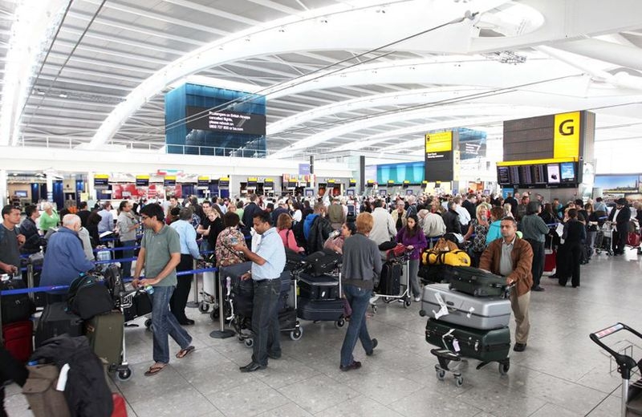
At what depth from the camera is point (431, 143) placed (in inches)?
930

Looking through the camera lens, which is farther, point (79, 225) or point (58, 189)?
point (58, 189)

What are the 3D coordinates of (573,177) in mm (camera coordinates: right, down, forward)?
(8242, -1009, 13352)

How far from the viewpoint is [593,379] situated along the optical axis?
3879mm

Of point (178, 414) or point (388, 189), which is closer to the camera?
point (178, 414)

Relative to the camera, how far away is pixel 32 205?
7426mm

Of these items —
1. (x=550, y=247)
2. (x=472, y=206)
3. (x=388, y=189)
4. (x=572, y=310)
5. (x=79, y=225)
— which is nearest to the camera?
(x=79, y=225)

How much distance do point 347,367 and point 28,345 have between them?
335 centimetres

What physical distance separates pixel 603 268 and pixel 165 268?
32.4 feet

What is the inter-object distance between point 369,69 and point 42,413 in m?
22.3

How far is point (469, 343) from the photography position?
3814 millimetres

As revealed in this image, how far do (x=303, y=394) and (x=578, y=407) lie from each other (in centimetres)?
230

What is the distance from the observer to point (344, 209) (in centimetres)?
1050

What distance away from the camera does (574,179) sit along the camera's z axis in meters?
13.3

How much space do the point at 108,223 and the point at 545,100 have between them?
2319 cm

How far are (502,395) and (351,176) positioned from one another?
2874cm

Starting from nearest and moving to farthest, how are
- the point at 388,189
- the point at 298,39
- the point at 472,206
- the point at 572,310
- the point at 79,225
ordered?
the point at 79,225
the point at 572,310
the point at 472,206
the point at 298,39
the point at 388,189

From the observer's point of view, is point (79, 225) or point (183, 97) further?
point (183, 97)

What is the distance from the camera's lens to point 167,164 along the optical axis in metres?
21.5

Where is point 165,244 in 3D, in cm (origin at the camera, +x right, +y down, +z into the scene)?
(-156, 37, 411)

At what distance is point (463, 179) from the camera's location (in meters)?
37.3

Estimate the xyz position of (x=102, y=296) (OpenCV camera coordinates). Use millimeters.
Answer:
(-2038, 819, 3811)

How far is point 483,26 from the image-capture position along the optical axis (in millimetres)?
13234
